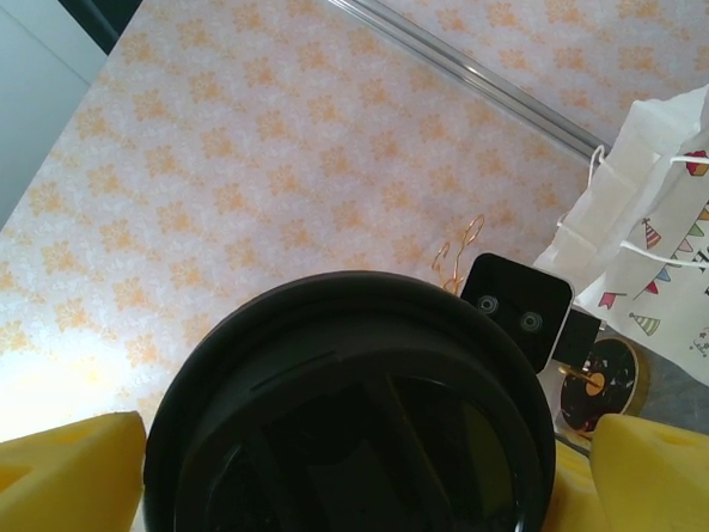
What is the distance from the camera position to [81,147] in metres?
0.75

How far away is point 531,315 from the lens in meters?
0.18

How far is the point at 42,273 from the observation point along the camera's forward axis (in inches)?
29.30

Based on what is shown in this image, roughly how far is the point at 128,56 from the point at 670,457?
0.89m

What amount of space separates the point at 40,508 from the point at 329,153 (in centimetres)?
76.9

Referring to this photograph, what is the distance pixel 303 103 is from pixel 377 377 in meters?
0.78

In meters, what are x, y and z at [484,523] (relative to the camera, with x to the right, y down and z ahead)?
(0.027, 0.053, 0.096)

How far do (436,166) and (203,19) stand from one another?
1.522 ft

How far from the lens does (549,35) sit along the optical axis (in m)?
0.66

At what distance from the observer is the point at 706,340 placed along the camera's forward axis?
0.40m

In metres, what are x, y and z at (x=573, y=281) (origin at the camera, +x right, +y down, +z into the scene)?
(0.224, 0.016, 0.470)

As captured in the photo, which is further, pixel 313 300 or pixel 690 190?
pixel 690 190

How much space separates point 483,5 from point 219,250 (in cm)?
55.6

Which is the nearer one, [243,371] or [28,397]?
[243,371]

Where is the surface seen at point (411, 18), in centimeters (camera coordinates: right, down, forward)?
(9.8, -42.1, 78.3)

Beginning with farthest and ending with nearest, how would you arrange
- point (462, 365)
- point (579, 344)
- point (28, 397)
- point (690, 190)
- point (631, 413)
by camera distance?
point (28, 397) → point (631, 413) → point (690, 190) → point (579, 344) → point (462, 365)

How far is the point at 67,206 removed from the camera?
0.75 m

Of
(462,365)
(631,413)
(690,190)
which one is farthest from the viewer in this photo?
(631,413)

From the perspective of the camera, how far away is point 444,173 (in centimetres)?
82.7

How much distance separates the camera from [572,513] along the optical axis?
0.10 m

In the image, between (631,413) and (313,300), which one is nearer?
(313,300)

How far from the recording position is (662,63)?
60.7 cm
